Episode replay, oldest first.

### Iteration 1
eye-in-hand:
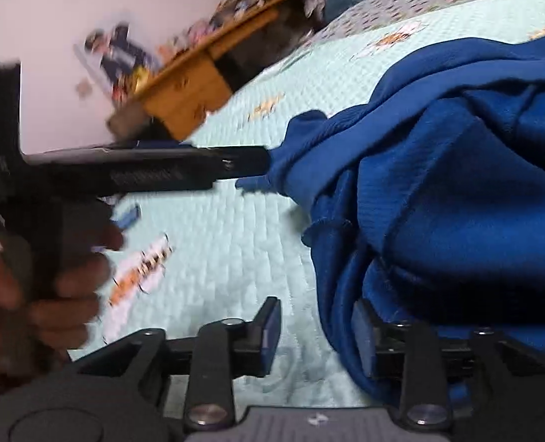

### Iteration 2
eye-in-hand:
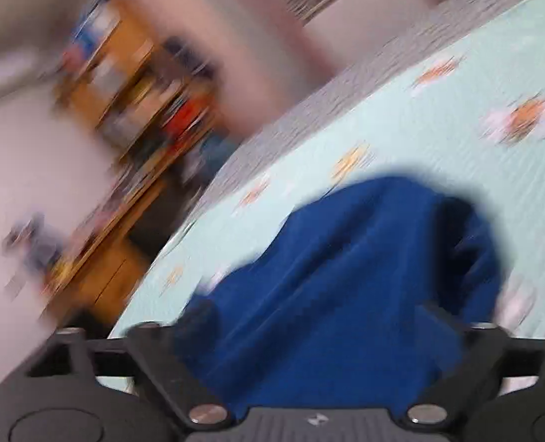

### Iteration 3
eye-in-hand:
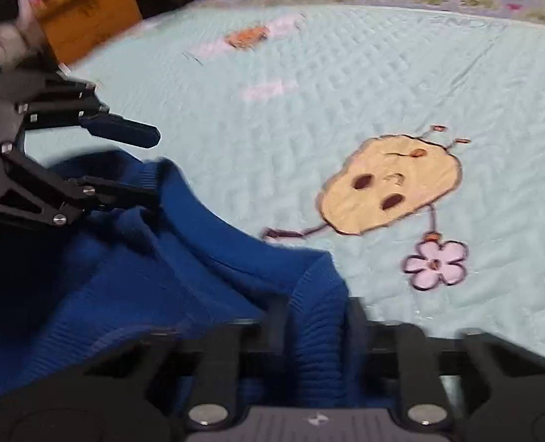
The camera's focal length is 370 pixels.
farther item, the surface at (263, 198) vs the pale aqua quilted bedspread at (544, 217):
The surface at (263, 198)
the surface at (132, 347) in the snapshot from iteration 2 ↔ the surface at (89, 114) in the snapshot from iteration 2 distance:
3.07 meters
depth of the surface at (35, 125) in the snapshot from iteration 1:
1.64 meters
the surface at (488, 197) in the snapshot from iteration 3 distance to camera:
0.18 meters
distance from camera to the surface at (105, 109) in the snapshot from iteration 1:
1.88 meters
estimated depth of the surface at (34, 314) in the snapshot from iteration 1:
0.18 meters
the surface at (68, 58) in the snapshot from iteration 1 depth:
1.71 meters
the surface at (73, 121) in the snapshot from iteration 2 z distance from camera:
2.69 meters
